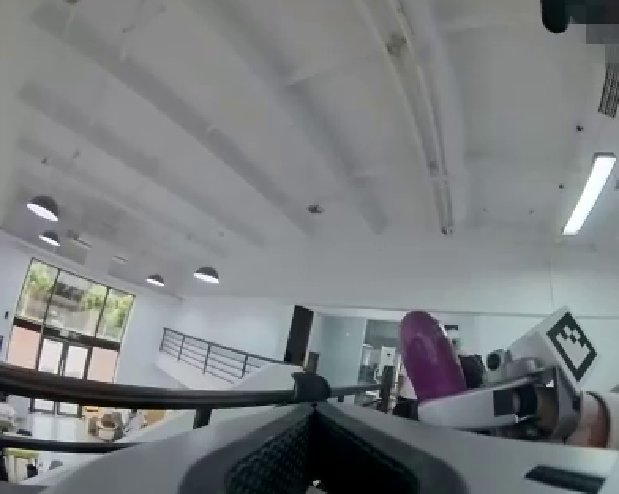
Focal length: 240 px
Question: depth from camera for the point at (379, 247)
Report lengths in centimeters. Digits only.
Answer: 392.9

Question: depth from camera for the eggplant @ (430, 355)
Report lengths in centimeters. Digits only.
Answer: 18.6

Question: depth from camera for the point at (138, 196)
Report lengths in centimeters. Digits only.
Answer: 434.0

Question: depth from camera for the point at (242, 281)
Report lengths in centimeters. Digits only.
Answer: 530.8

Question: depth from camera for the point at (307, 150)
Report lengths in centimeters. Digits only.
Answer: 304.5

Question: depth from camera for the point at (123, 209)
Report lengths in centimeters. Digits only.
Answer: 453.4

